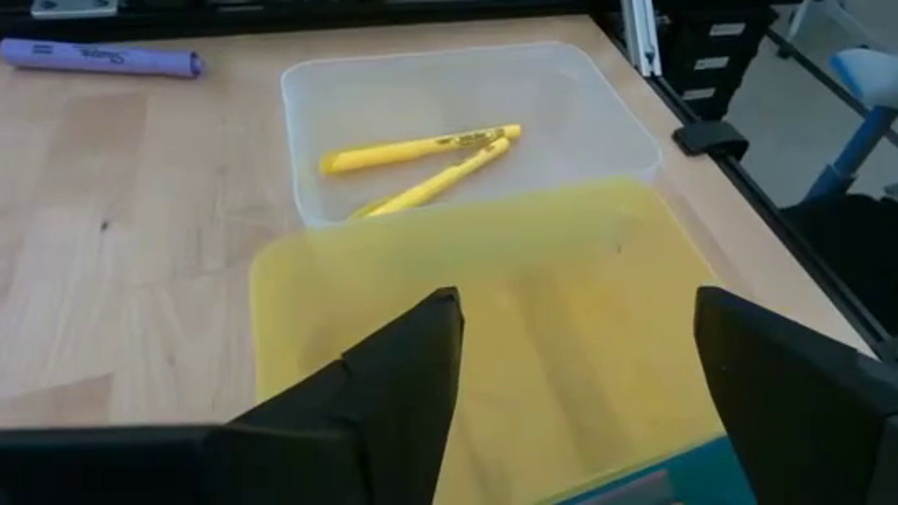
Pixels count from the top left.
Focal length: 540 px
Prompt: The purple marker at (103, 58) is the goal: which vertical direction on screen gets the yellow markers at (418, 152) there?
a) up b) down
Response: a)

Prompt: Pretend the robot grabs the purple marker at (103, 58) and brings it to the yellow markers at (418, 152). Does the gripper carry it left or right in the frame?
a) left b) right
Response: b)

